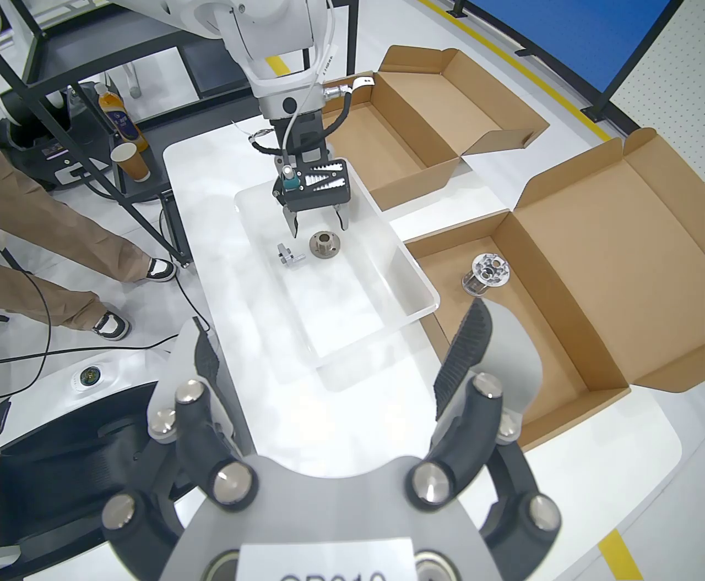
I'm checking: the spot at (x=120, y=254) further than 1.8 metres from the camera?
no
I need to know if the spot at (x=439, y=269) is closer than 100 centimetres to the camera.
yes
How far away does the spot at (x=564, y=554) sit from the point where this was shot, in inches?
~12.2 inches
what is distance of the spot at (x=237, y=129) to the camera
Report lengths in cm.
~59.1 centimetres
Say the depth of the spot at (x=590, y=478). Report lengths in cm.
~34.5 centimetres
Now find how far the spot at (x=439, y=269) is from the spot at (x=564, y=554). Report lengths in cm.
~43.8 centimetres
